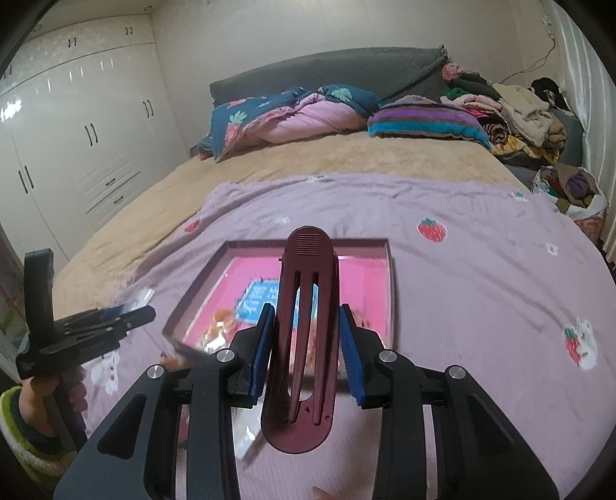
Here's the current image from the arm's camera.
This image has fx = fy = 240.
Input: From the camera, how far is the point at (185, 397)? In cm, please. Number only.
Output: 6.3
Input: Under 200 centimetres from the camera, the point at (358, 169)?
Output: yes
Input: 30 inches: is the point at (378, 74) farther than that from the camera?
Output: yes
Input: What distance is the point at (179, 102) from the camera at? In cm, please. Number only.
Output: 207.7
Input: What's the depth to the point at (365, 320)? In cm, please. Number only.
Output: 29.1
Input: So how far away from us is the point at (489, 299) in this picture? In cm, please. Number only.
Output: 25.6
